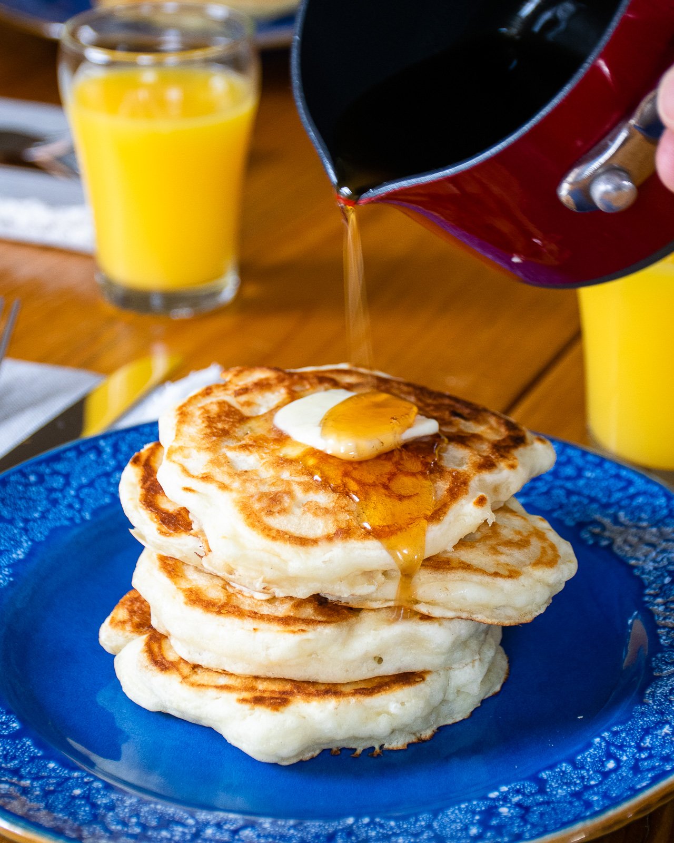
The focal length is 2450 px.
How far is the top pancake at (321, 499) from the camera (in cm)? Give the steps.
Edge pixels: (158, 469), (548, 469)
Actual span ≈ 11.5 cm
Apparent span = 548 - 158 = 390 px
Depth = focal length * actual span / apparent span = 2450 * 11.5 / 390 = 72.2 cm
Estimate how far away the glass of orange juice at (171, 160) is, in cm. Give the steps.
Edge pixels: (157, 3), (157, 314)
Actual span ≈ 12.4 cm
Apparent span = 314 - 3 = 311 px
Depth = focal length * actual span / apparent span = 2450 * 12.4 / 311 = 97.7 cm
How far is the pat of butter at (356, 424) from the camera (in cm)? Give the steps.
Edge pixels: (273, 418), (437, 432)
Actual span ≈ 5.0 cm
Apparent span = sqrt((437 - 273)^2 + (432 - 418)^2) = 165 px
Depth = focal length * actual span / apparent span = 2450 * 5.0 / 165 = 74.2 cm
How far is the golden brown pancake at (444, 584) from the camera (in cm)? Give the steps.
Edge pixels: (121, 504), (573, 573)
Actual span ≈ 13.3 cm
Apparent span = sqrt((573 - 121)^2 + (573 - 504)^2) = 457 px
Depth = focal length * actual span / apparent span = 2450 * 13.3 / 457 = 71.3 cm
